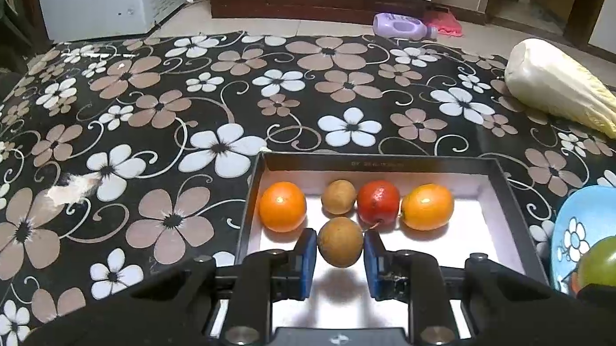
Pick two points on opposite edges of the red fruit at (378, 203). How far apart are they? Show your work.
True size ≈ 2.8 cm
Endpoints: (357, 203), (399, 203)
Size in the image = 399 - 357 = 42 px
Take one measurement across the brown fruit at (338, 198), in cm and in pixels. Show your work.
True size ≈ 2.3 cm
Endpoints: (321, 198), (356, 198)
Size in the image = 356 - 321 = 35 px
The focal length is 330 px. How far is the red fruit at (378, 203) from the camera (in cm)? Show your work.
Depth = focal length * true size / size in the image = 330 * 2.8 / 42 = 22.0 cm
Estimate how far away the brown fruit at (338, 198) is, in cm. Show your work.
Depth = focal length * true size / size in the image = 330 * 2.3 / 35 = 21.7 cm
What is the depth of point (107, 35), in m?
1.383
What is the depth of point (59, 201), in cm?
21.0
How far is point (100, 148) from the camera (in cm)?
25.8
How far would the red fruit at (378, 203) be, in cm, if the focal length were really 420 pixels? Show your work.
Depth = focal length * true size / size in the image = 420 * 2.8 / 42 = 28.0 cm
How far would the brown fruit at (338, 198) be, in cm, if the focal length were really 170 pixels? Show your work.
Depth = focal length * true size / size in the image = 170 * 2.3 / 35 = 11.2 cm
